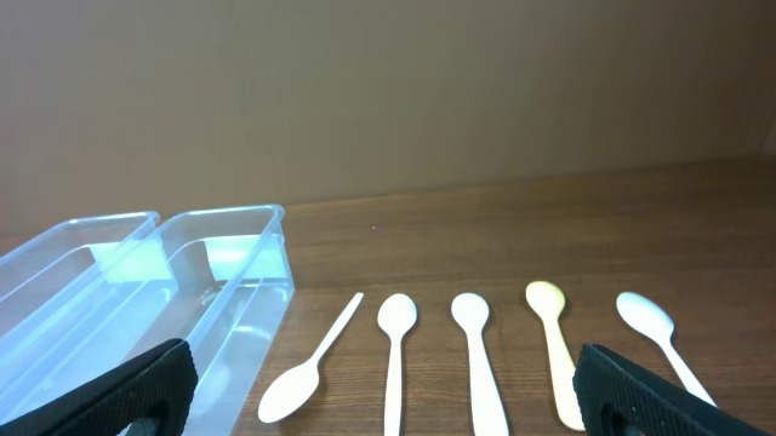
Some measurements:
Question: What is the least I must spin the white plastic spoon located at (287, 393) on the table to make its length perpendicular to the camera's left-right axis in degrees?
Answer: 45°

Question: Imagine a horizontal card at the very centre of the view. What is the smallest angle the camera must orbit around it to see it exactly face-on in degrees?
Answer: 62°

